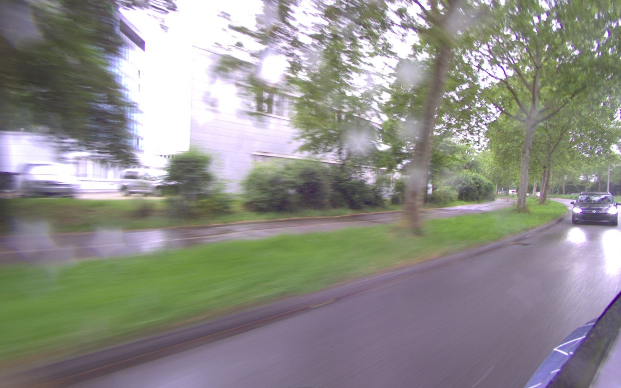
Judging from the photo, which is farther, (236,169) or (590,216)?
(236,169)

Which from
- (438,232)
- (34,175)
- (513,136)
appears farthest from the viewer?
(513,136)

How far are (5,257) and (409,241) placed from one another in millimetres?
8903

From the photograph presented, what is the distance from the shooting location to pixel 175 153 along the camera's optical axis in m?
12.0

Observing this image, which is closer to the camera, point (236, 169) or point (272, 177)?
point (272, 177)

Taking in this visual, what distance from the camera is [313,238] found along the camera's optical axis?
8485 millimetres

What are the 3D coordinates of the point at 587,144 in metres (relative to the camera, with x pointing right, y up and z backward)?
(32.10, 5.05, -36.71)

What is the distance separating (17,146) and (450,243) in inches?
1107

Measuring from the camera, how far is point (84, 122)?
10.1 metres

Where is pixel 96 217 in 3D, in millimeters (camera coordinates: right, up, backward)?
(-7013, -861, -10709)

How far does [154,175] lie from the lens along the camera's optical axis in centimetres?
1186

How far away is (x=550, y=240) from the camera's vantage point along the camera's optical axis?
10.6 m

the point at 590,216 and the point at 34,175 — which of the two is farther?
the point at 590,216

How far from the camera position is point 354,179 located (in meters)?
18.6

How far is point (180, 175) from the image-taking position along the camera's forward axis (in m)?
11.9

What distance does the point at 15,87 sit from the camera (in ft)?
23.3

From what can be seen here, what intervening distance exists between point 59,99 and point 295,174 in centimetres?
932

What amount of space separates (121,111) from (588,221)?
2263 centimetres

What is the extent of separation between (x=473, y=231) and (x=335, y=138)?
1076cm

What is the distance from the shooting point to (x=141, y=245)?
8141mm

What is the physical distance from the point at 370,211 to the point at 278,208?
6.01 meters

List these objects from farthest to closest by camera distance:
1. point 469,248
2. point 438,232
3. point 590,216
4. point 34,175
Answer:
point 590,216 → point 34,175 → point 438,232 → point 469,248

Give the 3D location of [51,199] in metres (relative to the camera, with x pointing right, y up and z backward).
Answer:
(-9.09, -0.30, -11.45)
